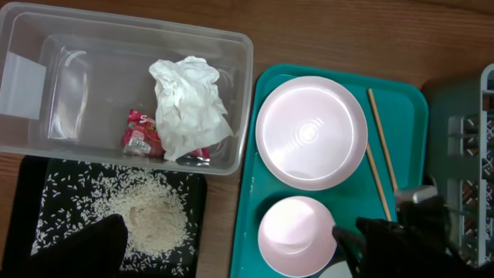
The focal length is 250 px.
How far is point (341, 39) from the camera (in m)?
0.445
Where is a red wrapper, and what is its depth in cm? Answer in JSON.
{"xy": [138, 140], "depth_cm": 37.5}
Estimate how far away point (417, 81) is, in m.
0.450
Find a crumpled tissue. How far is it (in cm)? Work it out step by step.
Position in the image: (189, 104)
Edge pixels: (178, 61), (199, 149)
Apparent size = sqrt((199 - 178)^2 + (149 - 61)^2) = 90 px
True size: about 14.0 cm
Distance from the camera = focal length * true size / apparent size = 250 * 14.0 / 90 = 38.9 cm
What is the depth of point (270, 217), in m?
0.406
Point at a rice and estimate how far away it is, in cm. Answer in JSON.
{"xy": [150, 216], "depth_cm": 39.6}
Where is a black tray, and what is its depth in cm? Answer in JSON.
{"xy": [30, 201], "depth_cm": 38.4}
